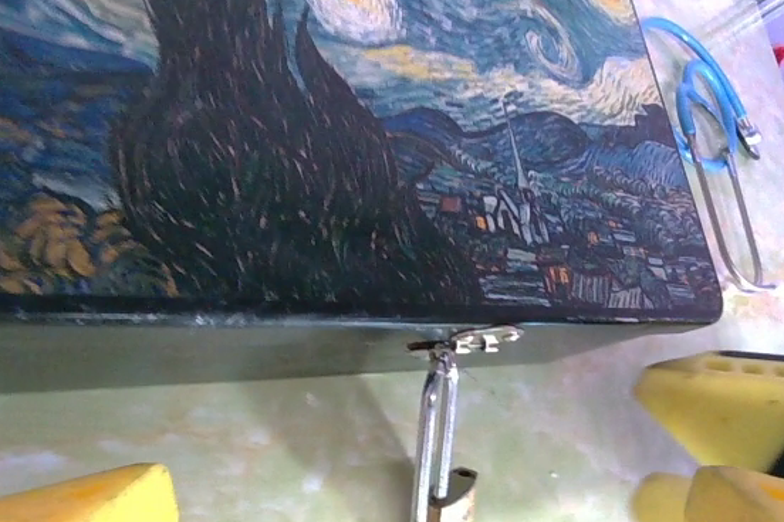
Aligning the claw with the painted box seen at x=402, y=136 in the gripper frame takes 0.3 inches to the left and 1.4 inches up.
Compared with the fingertips, the metal hasp seen at x=443, y=490 sits off to the side by 0.2 inches to the right.
The TCP, moving up or down in the tool frame to center on the metal hasp seen at x=443, y=490, needs to go 3.0 inches down.
Measured along the approach axis, the fingertips are short of the metal hasp seen at x=443, y=490 by 2.3 inches.
Measured along the approach axis, the fingertips are short of the painted box seen at x=402, y=136 by 2.9 inches.
